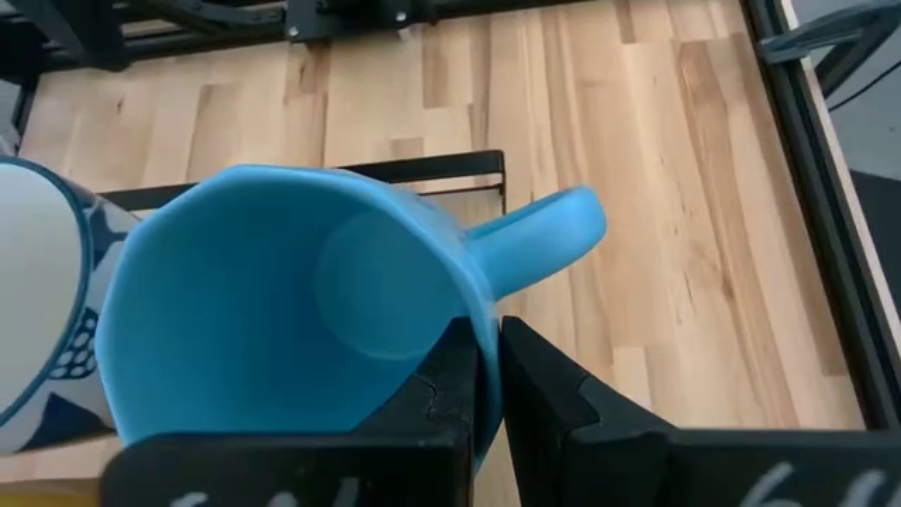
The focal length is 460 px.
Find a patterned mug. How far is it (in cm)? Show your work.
Pixel: (64, 227)
Opposite edges: (68, 182), (68, 440)
Apparent size = 440 - 182 = 258 px
Actual size ≈ 7.8 cm
Depth = focal length · actual size / apparent size = 460 · 7.8 / 258 = 13.9 cm
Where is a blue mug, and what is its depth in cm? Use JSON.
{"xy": [299, 275], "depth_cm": 14.9}
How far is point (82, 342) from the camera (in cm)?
12.5
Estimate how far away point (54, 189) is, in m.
0.14
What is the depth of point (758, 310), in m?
0.34
